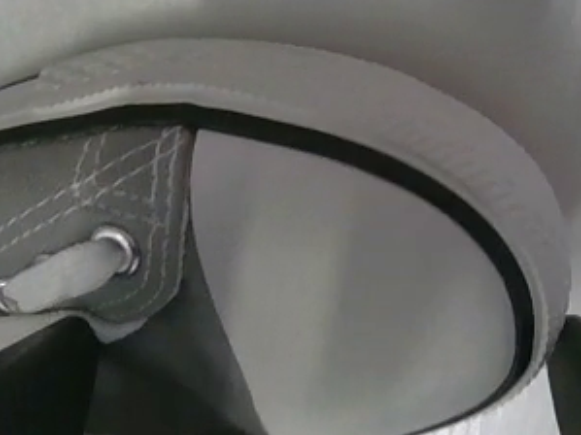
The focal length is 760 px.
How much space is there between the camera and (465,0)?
13.0 centimetres

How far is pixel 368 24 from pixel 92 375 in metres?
0.082

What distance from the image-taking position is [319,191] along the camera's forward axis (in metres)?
0.119

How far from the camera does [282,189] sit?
0.396ft

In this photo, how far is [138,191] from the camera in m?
0.126

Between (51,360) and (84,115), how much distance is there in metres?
0.040

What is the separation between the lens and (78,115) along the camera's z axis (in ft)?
0.421

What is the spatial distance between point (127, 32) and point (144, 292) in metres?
0.050

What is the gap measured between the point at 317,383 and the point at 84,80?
0.215 feet

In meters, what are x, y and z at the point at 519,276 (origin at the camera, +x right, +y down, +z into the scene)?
(0.036, 0.009, 0.118)

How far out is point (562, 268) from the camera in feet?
0.418

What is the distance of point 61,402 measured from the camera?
0.130m

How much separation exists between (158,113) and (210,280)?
2.9 centimetres

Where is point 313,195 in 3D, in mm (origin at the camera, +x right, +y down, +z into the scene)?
(4, -3, 120)

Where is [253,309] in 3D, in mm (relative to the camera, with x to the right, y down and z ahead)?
(-6, 16, 129)

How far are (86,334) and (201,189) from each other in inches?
1.49

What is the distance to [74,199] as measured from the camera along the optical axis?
0.425ft

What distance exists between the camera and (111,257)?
0.129 m
